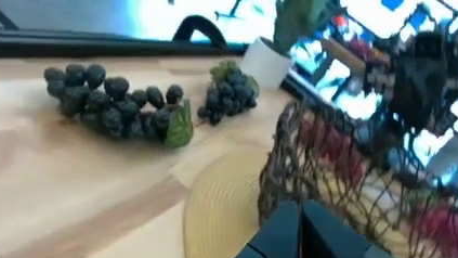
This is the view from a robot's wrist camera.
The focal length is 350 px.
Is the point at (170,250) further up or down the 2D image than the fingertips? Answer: down
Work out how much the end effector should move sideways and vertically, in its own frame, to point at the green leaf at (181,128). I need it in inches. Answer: 3.9 left, 1.7 down
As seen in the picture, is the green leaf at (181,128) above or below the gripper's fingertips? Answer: above
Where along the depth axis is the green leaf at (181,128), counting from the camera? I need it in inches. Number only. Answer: 14.4
